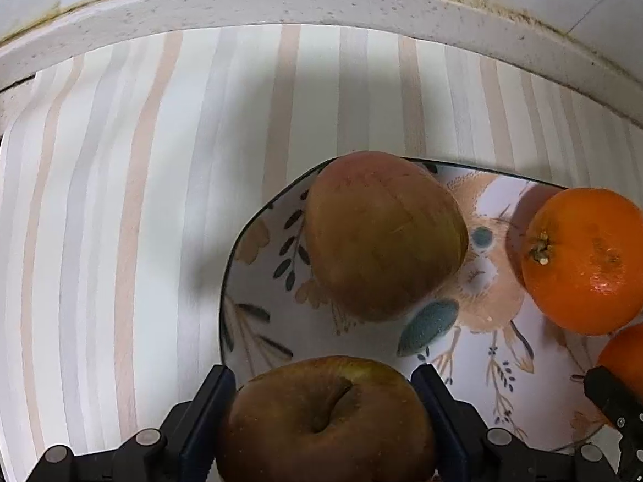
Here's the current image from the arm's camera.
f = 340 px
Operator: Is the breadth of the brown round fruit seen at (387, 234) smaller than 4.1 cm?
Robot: no
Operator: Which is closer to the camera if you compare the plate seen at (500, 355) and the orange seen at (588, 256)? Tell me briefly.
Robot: Going with the orange.
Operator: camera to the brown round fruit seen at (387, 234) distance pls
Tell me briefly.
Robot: About 10.6 cm from the camera.
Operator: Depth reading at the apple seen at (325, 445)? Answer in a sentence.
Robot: That's 7.2 cm.
